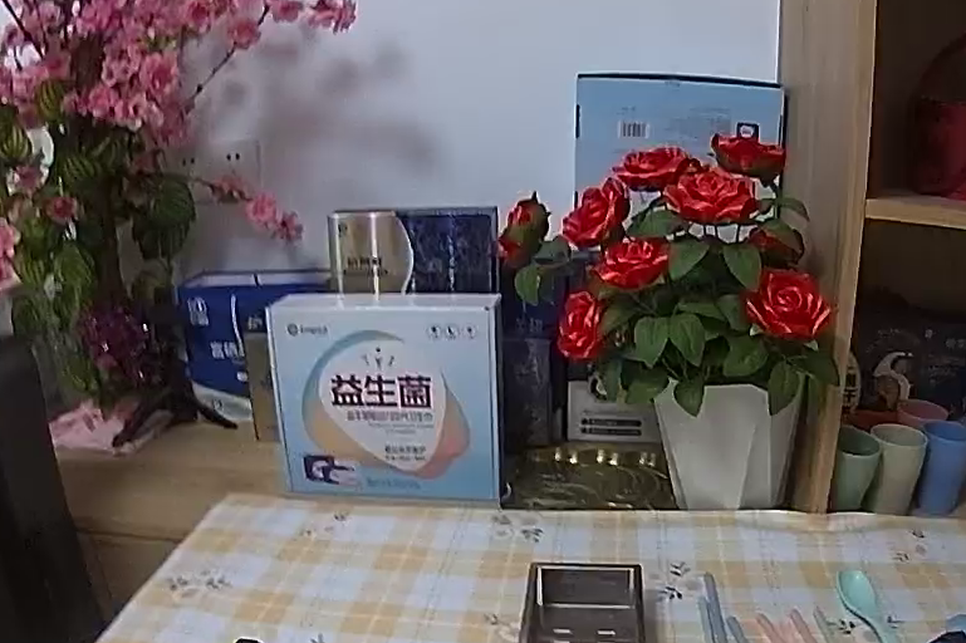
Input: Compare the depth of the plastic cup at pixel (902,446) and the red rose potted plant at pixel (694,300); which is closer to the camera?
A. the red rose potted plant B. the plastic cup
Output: A. the red rose potted plant
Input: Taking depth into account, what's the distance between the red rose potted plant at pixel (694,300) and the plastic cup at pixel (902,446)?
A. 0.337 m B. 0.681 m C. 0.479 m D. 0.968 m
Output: A. 0.337 m
